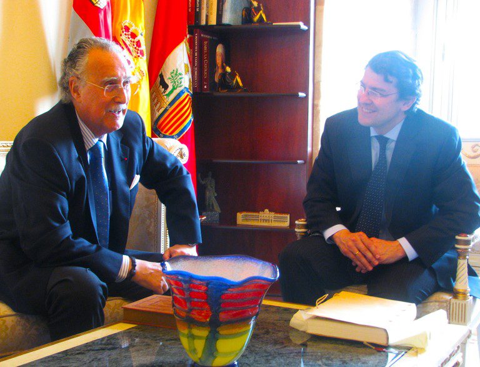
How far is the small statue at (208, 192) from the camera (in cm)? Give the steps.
Endpoints: (209, 171), (218, 213)
Real span ≈ 28.3 cm
Span in pixels = √((218 - 209)² + (213 - 171)²) = 43 px
Focal length ≈ 540 px
Distance = focal length · real span / span in pixels = 540 · 28.3 / 43 = 355.4 cm
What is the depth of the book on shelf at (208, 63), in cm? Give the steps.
Endpoints: (209, 35), (209, 92)
Real span ≈ 35.4 cm
Span in pixels = 92 - 35 = 57 px
Distance = focal length · real span / span in pixels = 540 · 35.4 / 57 = 335.4 cm
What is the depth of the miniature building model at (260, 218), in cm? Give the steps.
Endpoints: (236, 217), (290, 219)
Real span ≈ 34.9 cm
Span in pixels = √((290 - 236)² + (219 - 217)²) = 54 px
Distance = focal length · real span / span in pixels = 540 · 34.9 / 54 = 349.0 cm
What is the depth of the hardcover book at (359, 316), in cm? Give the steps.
Endpoints: (298, 310), (438, 331)
Real span ≈ 34.3 cm
Span in pixels = √((438 - 298)² + (331 - 310)²) = 142 px
Distance = focal length · real span / span in pixels = 540 · 34.3 / 142 = 130.4 cm
